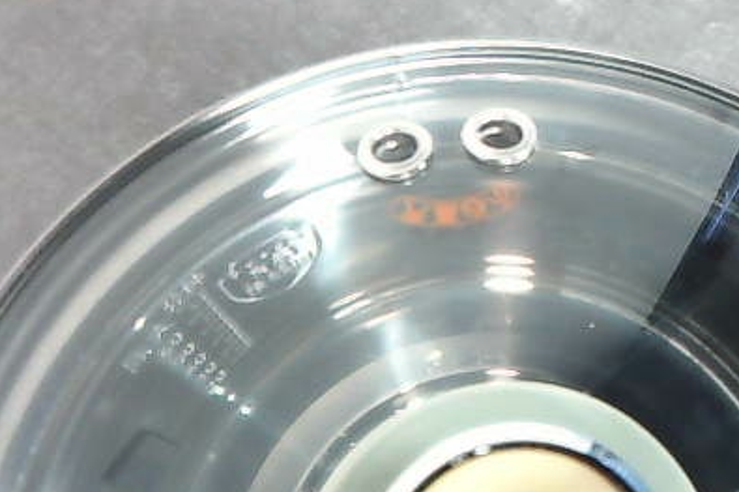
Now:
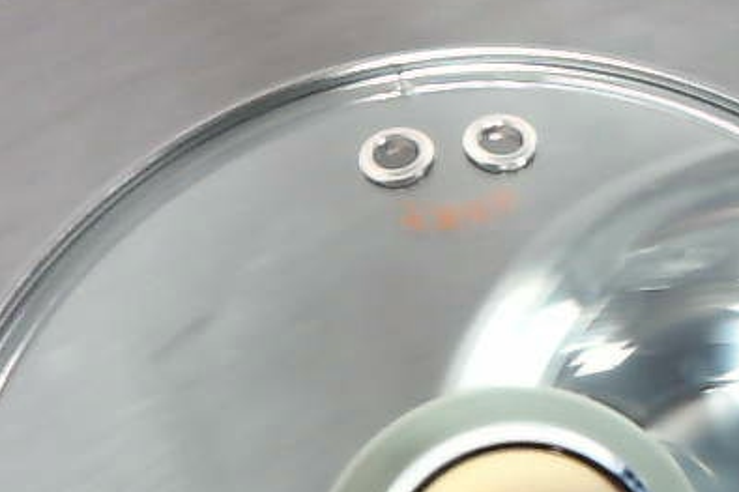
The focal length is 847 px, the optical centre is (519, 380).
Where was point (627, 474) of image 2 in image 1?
moved
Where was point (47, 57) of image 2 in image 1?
out of view
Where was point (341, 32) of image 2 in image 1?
out of view
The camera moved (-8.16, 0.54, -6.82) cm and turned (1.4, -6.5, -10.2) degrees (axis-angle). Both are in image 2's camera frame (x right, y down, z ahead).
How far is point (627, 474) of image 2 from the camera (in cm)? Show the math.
Match in image 1: it moved, so can't triangulate
Estimated depth ≈ 11.4 cm
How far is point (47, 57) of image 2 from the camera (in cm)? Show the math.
Match in image 1: out of view, so can't triangulate
Estimated depth ≈ 45.0 cm
